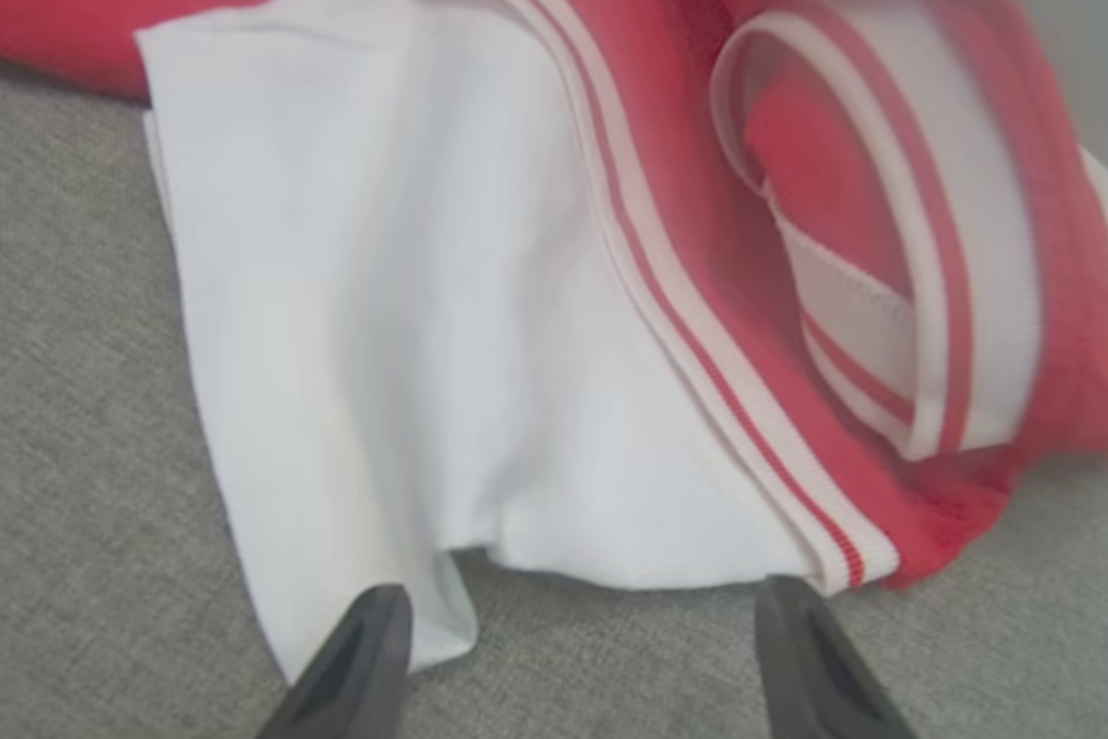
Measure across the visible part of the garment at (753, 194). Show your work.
Real size ≈ 13.3 cm
Edges: (182, 293), (1073, 139)
Apparent size = √((1073 − 182)² + (293 − 139)²) = 904 px
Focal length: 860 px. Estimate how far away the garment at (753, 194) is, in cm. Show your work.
Distance = focal length × real size / apparent size = 860 × 13.3 / 904 = 12.7 cm
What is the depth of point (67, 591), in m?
0.112
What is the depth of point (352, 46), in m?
0.144
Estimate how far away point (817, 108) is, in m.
0.131
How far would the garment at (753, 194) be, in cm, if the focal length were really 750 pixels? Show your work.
Distance = focal length × real size / apparent size = 750 × 13.3 / 904 = 11.0 cm
